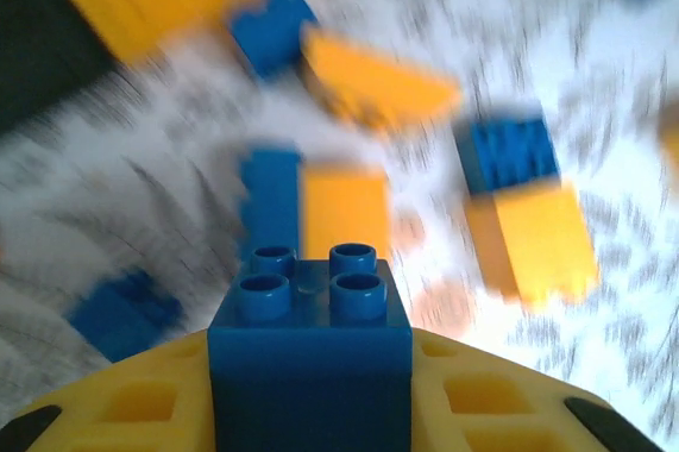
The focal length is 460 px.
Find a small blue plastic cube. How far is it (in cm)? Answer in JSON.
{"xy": [505, 154], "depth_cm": 18.7}
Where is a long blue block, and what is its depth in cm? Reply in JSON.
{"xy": [270, 217], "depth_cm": 17.0}
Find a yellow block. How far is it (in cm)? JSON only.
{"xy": [344, 199], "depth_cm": 17.2}
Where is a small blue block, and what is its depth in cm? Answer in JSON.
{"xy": [265, 31], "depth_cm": 17.9}
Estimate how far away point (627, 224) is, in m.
0.205
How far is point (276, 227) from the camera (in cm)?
16.9
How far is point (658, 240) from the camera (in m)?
0.204
